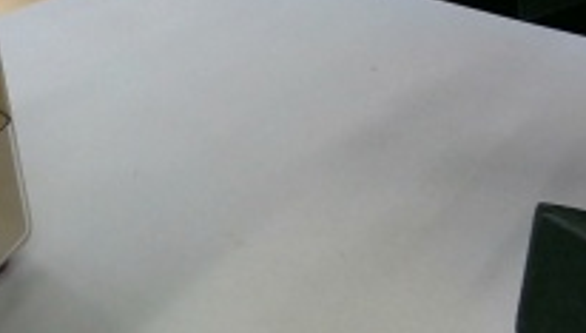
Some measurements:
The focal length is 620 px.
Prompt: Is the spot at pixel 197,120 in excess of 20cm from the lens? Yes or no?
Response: Yes.

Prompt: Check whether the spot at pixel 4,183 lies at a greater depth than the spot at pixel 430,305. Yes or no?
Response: No.

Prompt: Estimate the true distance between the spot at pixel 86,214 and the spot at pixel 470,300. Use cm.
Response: 19

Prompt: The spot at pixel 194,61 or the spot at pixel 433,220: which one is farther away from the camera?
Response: spot at pixel 194,61

